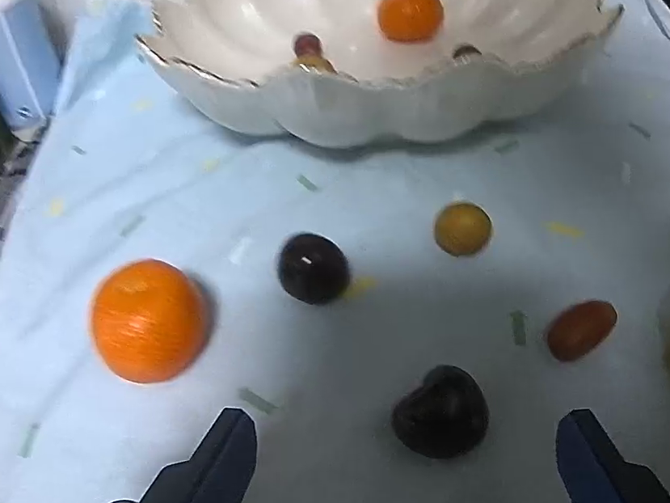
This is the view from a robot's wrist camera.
If this photo were mirrored horizontally, would the dish soap bottle at (17, 18) appear to the right or left of the dark fruit at (440, 420)?
Options: left | right

right

Suppose the dish soap bottle at (17, 18) stays put and the dark fruit at (440, 420) is blown toward it. Would the dark fruit at (440, 420) drift to the right in the photo?
Options: yes | no

no

After a quarter turn to the right, which edge would the white scalloped bowl at (224, 47) be closer to, the top or bottom?
Options: bottom | top

top

If paint floods the photo upward from the bottom, does the dark fruit at (440, 420) stay clear of it longer than the dish soap bottle at (17, 18)?
Options: no | yes

no

